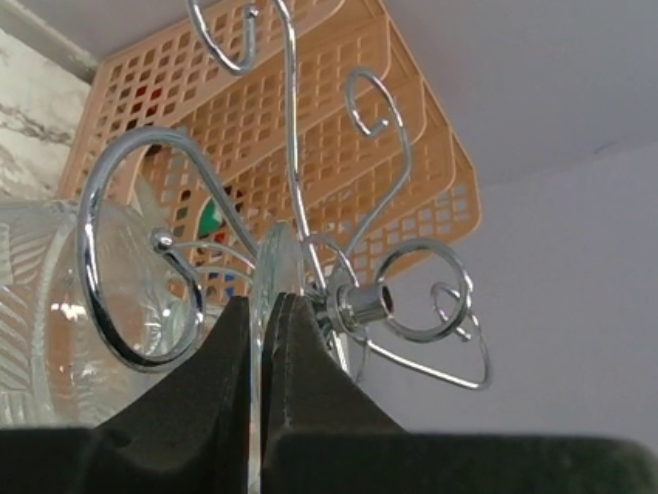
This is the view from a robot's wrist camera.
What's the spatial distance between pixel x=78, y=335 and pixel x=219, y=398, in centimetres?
7 cm or so.

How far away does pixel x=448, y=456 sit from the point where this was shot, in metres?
Roughly 0.03 m from the viewpoint.

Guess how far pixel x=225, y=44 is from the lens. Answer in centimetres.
56 cm.

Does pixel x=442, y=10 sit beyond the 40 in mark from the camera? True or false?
False.

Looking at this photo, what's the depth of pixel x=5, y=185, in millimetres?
Somewhere near 512 mm.

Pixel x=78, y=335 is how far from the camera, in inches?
The depth is 6 in.

